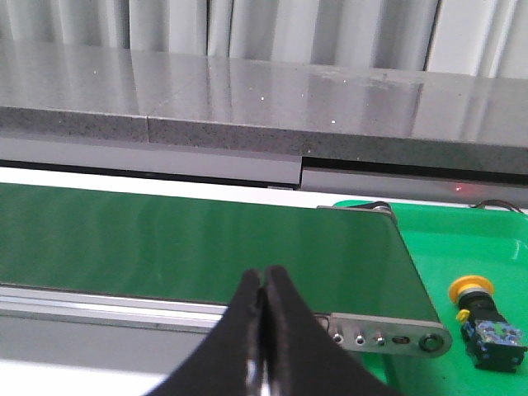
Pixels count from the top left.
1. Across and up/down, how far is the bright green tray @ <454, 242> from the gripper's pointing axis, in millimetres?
224 mm right / 161 mm down
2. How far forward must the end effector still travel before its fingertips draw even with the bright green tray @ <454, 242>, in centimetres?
33.8 cm
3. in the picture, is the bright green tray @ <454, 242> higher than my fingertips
yes
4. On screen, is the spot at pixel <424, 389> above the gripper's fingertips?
no
